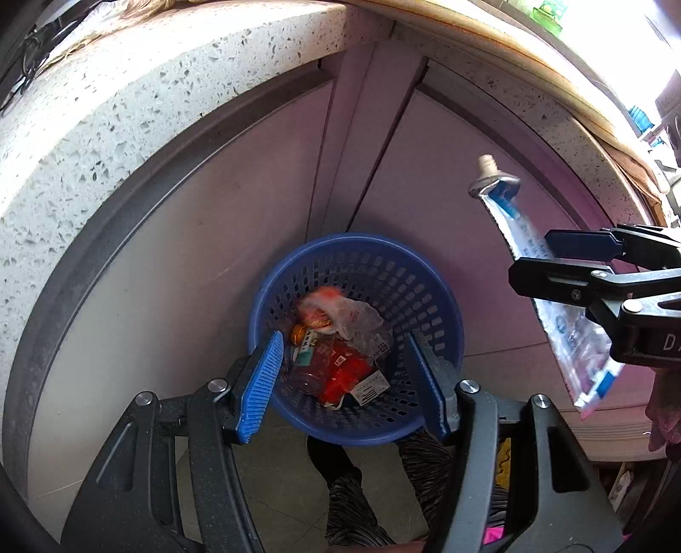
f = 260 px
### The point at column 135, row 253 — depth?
105 millimeters

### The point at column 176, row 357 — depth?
207 millimeters

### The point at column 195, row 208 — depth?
131 millimeters

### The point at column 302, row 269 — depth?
301 millimeters

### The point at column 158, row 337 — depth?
163 millimeters

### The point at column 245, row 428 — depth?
61 millimeters

